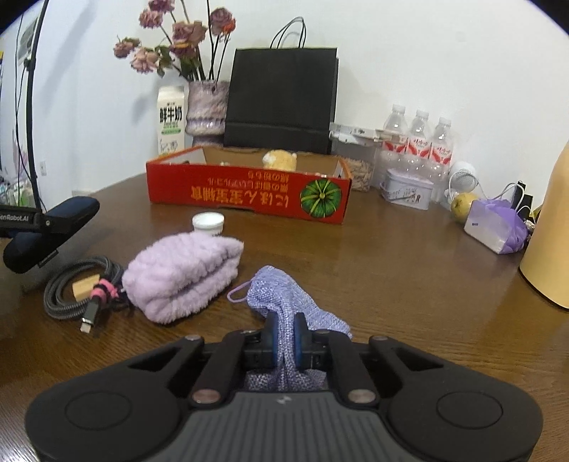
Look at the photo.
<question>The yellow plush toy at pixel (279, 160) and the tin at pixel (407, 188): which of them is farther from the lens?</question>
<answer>the tin</answer>
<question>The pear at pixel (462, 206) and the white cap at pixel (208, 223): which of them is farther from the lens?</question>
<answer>the pear</answer>
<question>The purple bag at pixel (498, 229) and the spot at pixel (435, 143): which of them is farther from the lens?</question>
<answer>the spot at pixel (435, 143)</answer>
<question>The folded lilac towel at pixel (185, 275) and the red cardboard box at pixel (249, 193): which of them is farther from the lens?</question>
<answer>the red cardboard box</answer>
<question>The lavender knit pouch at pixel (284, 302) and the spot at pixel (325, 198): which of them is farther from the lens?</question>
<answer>the spot at pixel (325, 198)</answer>
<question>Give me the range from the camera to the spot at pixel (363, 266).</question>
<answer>28.8 centimetres</answer>
